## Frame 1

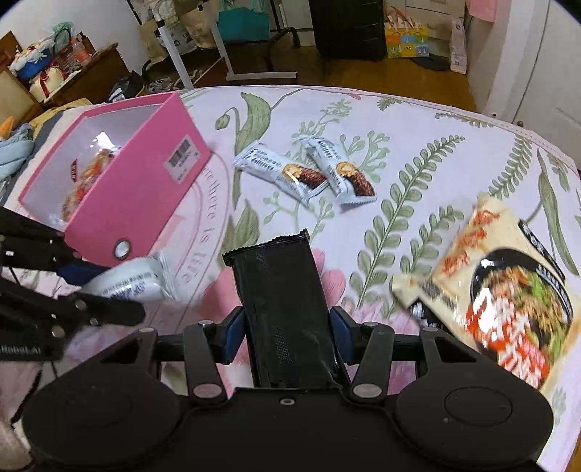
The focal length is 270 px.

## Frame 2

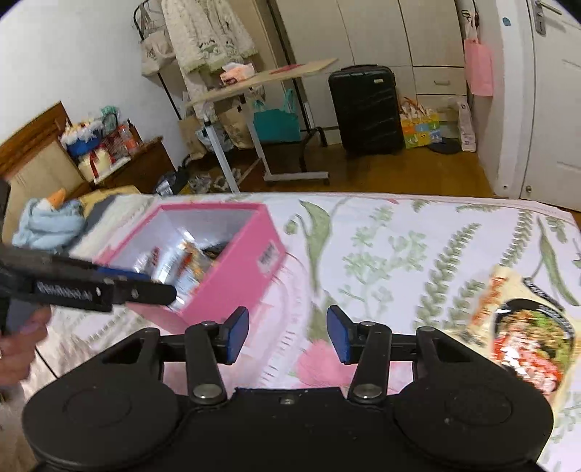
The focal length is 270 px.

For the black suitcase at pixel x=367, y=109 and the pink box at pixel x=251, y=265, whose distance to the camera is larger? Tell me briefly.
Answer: The black suitcase is deeper.
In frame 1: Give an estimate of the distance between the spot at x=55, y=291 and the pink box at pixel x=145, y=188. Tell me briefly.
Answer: Roughly 241 millimetres in a straight line.
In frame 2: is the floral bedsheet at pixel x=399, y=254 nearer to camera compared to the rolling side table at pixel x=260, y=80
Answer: yes
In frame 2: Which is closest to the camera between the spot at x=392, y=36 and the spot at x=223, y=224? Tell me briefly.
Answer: The spot at x=223, y=224 is the nearer one.
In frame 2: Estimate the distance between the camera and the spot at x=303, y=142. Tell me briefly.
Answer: Approximately 1420 millimetres.
